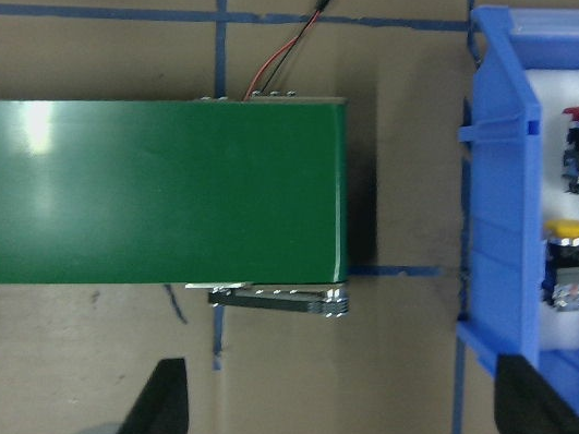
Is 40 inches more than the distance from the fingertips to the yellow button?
Yes

